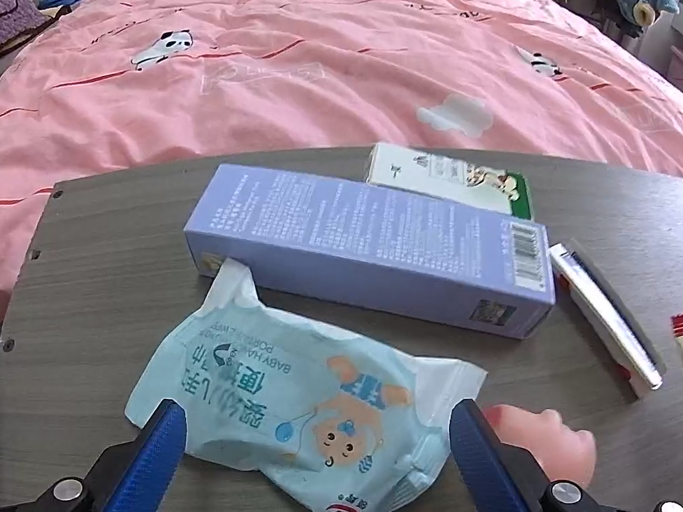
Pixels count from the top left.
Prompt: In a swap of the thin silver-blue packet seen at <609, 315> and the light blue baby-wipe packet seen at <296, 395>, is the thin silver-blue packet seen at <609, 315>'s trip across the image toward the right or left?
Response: Left

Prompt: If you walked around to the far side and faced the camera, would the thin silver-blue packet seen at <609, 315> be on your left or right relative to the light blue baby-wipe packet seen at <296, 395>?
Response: Left

